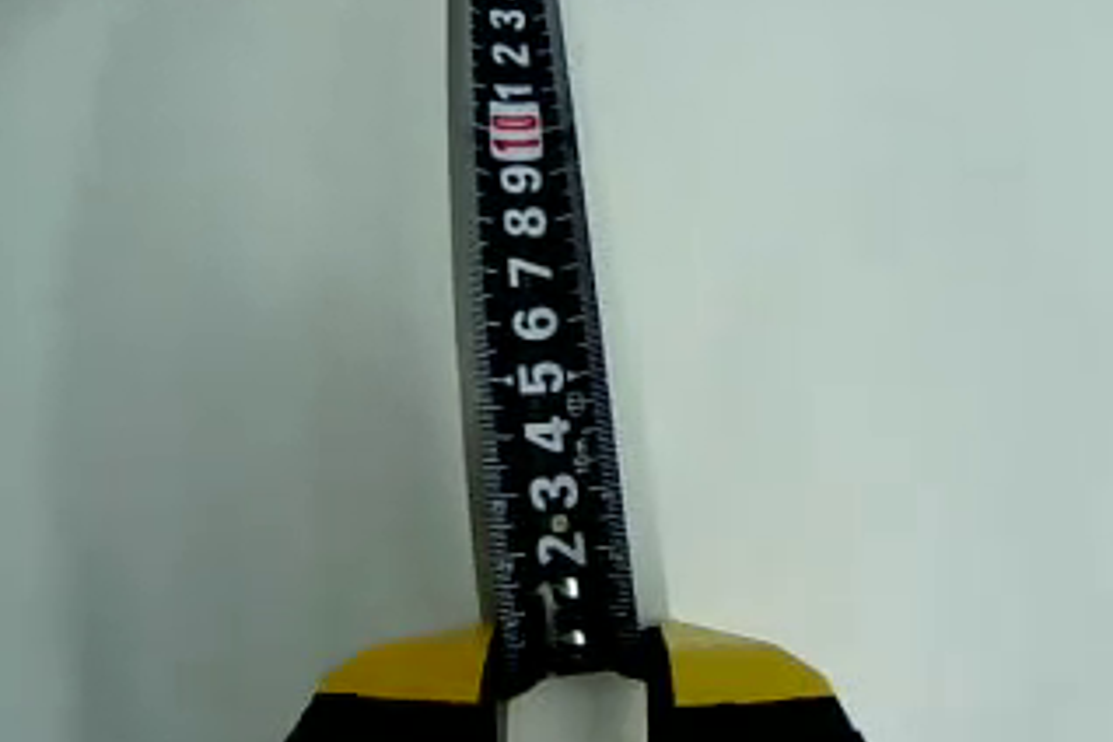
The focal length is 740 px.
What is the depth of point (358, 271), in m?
0.15
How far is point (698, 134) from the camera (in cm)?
15.7
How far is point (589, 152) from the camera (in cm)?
15.6
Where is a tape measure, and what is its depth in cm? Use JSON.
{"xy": [544, 442], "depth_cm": 12.3}
